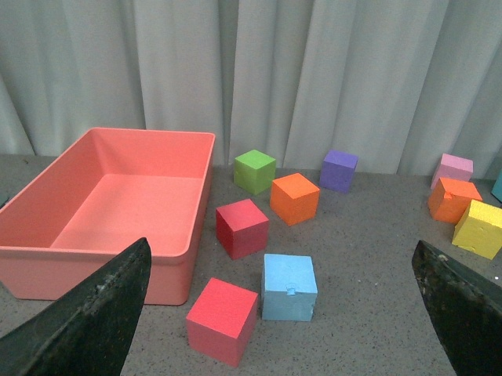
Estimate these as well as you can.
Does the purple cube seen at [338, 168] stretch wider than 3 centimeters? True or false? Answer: True.
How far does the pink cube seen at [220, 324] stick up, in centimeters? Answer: As it sits, the pink cube seen at [220, 324] is 6.0 centimeters tall.
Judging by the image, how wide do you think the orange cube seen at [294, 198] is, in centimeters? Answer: To fit around the orange cube seen at [294, 198], the fingers should spread 9.4 centimeters.
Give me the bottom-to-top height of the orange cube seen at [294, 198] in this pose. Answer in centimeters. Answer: In this pose, the height of the orange cube seen at [294, 198] is 6.2 centimeters.
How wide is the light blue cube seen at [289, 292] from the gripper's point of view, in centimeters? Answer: A grasp on the light blue cube seen at [289, 292] requires a jaw opening of about 6.3 centimeters.
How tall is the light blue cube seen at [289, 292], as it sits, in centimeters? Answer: As it sits, the light blue cube seen at [289, 292] is 6.0 centimeters tall.
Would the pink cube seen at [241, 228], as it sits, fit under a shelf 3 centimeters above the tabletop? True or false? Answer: False.
